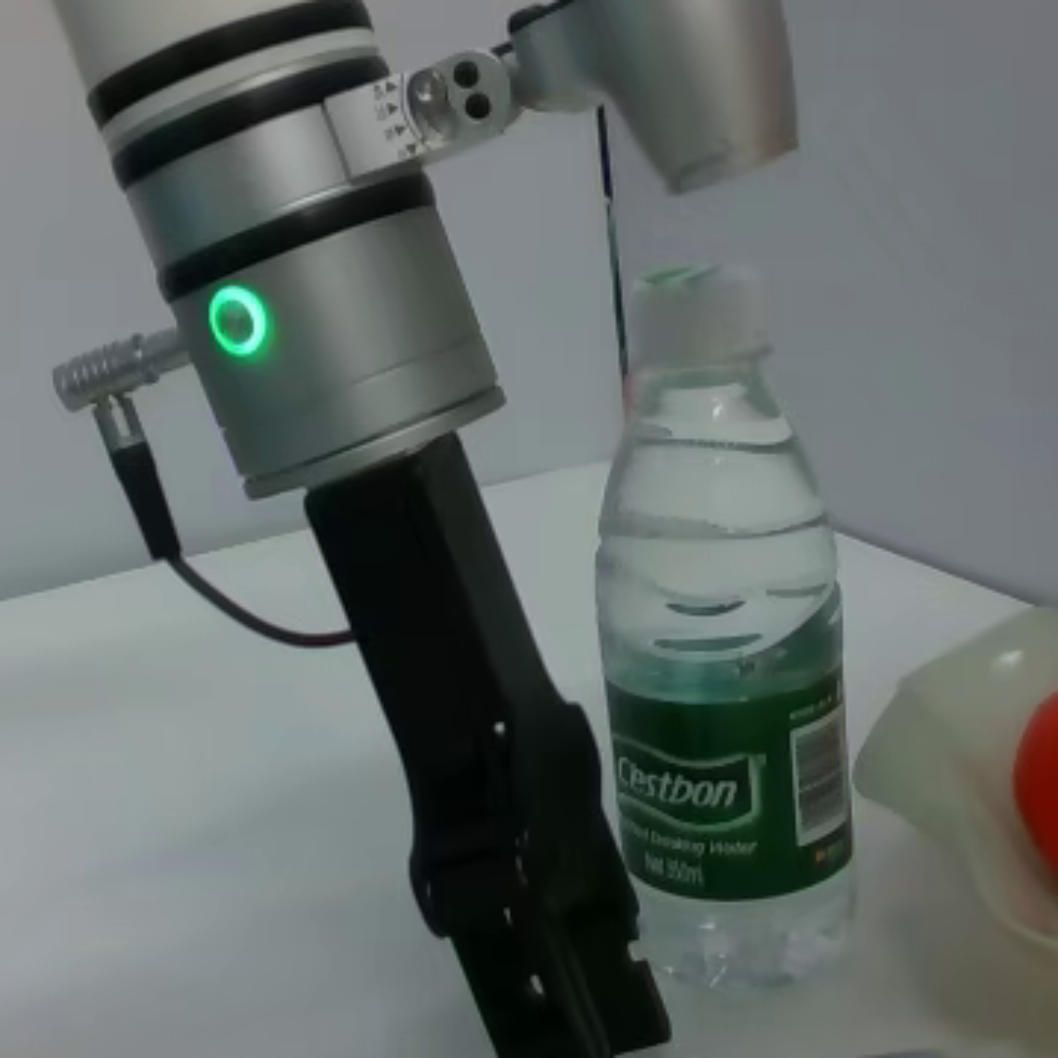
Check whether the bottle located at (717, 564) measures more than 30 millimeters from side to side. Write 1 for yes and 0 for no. 1
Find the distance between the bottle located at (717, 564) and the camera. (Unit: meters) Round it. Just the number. 0.42
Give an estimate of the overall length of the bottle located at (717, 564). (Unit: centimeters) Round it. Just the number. 18
